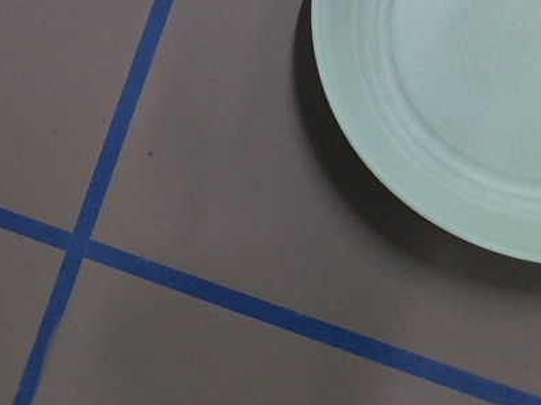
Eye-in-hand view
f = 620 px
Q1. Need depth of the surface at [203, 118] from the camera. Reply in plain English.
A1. 31.9 cm or so.

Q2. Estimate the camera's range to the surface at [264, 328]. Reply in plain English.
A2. It's about 31.1 cm away.

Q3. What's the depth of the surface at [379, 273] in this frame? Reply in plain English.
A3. Depth: 31.0 cm.

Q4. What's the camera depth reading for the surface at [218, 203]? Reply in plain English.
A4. Maybe 31.6 cm.

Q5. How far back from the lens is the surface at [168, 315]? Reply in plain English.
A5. The camera is 31.3 cm from the surface at [168, 315].

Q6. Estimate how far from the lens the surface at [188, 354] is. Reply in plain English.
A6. Maybe 31.2 cm.

